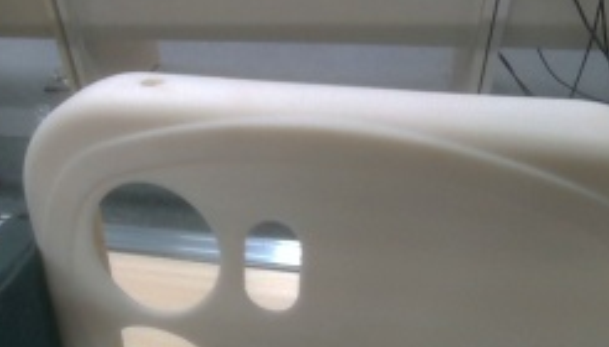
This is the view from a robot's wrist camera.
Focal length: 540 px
what depth is point [13, 8] at
Answer in centimetres.

152.8 cm

If I'm looking through this camera, how far away is the cream phone case near [394, 288] in centimetres?

6.8 cm

What distance is there between the cream phone case near [394, 288] and point [127, 268] in centimetres?

34.2 cm

So is point [404, 316] further from the camera than 4 cm, would you say? Yes or no?

Yes

distance from camera to point [436, 38] in centimetres?

144.9 cm

